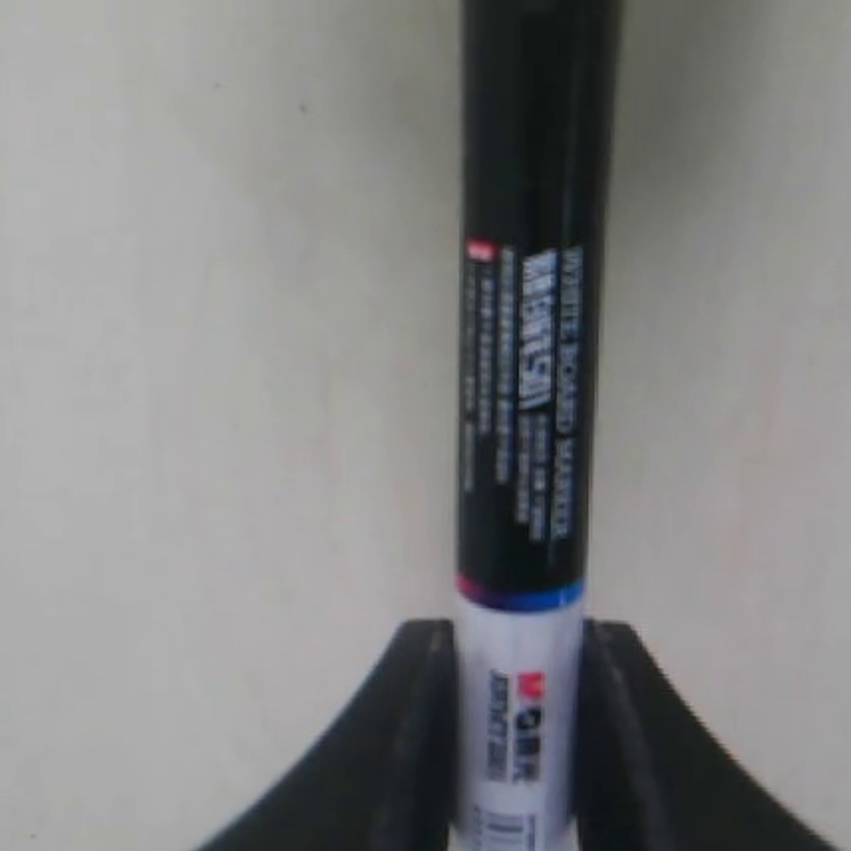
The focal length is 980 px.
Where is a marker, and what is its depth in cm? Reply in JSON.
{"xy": [539, 58], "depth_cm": 8.3}
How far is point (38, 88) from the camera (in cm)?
13.1
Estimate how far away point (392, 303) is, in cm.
13.6
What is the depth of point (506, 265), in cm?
8.7
